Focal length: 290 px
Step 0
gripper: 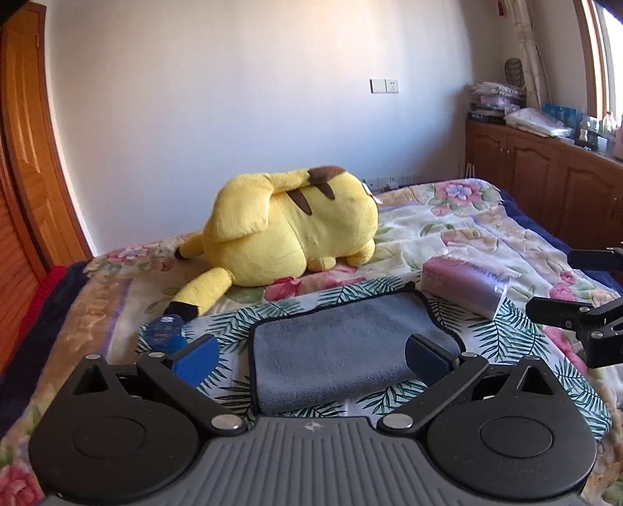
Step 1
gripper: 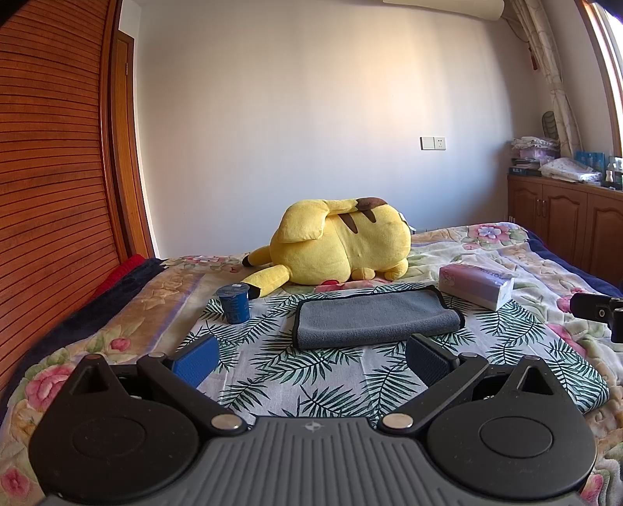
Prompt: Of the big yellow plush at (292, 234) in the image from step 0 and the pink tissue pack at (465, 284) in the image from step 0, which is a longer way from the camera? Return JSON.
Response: {"answer": "big yellow plush"}

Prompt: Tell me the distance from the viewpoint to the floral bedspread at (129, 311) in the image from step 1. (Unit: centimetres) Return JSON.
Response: {"answer_cm": 58.4}

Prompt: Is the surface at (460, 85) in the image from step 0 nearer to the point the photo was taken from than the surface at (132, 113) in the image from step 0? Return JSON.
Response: {"answer": false}

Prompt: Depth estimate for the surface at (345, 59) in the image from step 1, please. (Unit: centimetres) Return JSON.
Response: {"answer_cm": 140.8}

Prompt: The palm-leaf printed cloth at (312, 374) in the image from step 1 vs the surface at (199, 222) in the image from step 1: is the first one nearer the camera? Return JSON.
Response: {"answer": true}

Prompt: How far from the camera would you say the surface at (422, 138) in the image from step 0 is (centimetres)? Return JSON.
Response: {"answer_cm": 152.8}

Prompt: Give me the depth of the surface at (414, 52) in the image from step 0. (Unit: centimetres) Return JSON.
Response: {"answer_cm": 124.0}

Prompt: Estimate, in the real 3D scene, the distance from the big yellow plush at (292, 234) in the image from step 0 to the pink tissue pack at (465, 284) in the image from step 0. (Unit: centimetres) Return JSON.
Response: {"answer_cm": 33.7}

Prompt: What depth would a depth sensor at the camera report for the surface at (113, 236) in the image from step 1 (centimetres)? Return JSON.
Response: {"answer_cm": 75.6}

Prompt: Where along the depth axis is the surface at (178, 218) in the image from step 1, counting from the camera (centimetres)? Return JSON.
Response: {"answer_cm": 173.4}

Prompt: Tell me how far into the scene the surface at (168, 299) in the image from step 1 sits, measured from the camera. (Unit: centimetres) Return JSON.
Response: {"answer_cm": 66.2}

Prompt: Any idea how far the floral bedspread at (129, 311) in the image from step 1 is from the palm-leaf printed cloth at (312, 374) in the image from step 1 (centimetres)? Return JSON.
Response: {"answer_cm": 47.9}

